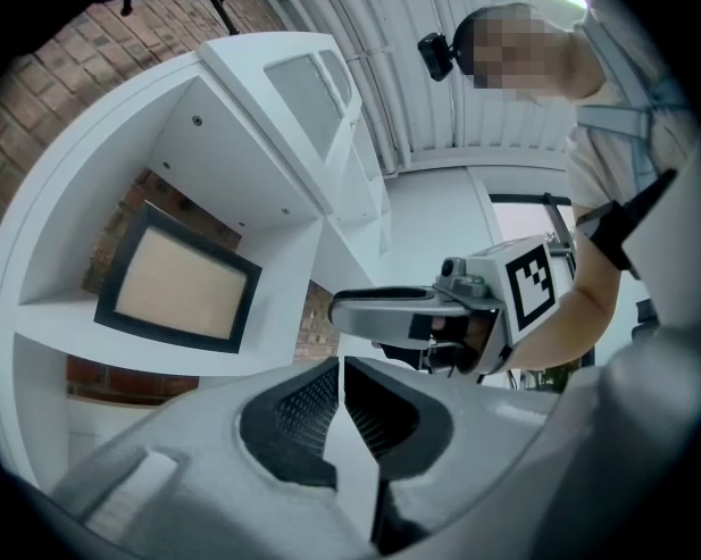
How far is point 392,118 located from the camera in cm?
97.0

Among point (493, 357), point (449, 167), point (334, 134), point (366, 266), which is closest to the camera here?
point (493, 357)

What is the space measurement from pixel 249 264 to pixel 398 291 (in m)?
0.178

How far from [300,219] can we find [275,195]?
0.064 meters

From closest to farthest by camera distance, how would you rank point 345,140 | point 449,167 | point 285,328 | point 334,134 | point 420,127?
point 285,328 < point 334,134 < point 345,140 < point 420,127 < point 449,167

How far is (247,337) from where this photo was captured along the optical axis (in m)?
0.243

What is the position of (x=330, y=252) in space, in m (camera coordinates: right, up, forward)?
(-0.053, 0.070, 0.433)

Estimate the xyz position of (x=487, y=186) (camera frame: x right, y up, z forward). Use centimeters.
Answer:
(152.8, 101.1, 145.5)

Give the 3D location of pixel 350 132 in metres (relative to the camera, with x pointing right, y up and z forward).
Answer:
(0.003, 0.397, 0.371)

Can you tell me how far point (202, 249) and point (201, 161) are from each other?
15.2 centimetres

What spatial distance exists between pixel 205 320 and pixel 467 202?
5.848 feet

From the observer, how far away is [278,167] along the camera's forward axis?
186mm

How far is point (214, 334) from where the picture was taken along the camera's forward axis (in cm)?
15.2

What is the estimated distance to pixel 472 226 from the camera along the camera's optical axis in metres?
1.181

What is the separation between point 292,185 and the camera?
215 millimetres

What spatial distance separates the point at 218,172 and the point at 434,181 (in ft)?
6.040

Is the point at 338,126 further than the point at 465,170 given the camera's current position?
No

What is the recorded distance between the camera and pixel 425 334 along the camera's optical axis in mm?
117

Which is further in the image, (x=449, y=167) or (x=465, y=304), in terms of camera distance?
(x=449, y=167)

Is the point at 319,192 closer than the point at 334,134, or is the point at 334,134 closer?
the point at 319,192

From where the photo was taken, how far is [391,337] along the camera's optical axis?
0.402 ft

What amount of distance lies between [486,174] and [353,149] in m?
1.794

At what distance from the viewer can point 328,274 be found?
1.925 ft
